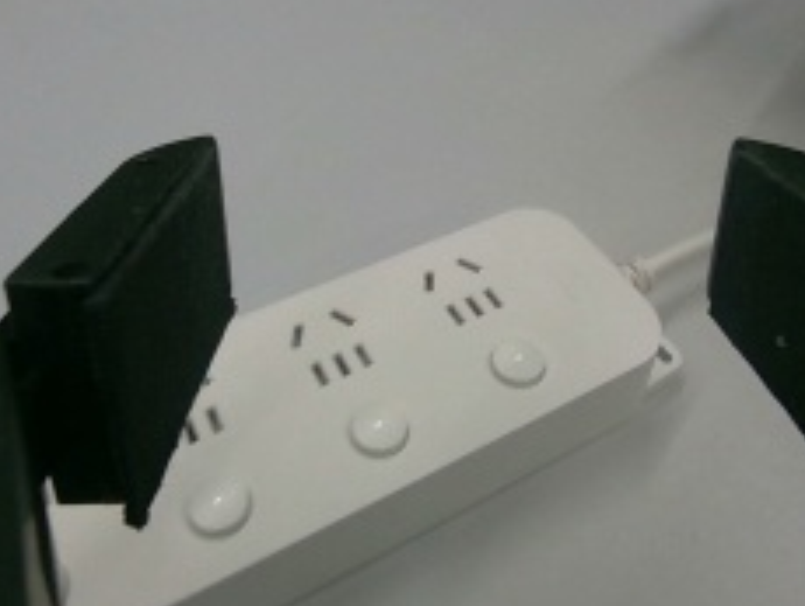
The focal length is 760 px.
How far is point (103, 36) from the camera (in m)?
0.380
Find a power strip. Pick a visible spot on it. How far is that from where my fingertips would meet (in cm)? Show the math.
Where the fingertips would meet: at (453, 191), depth: about 10.8 cm
Power strip: at (418, 380), depth: about 20.2 cm
Ahead = object depth - fingertip depth = 20.2 - 10.8 = 9.4 cm
Right of the fingertips: about -0.5 cm
Down from the fingertips: about 4.6 cm
Straight-line distance = sqrt(ahead^2 + right^2 + down^2) = sqrt(9.4^2 + (-0.5)^2 + 4.6^2) = 10.5 cm
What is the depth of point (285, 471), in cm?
18.4
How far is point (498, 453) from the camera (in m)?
0.196
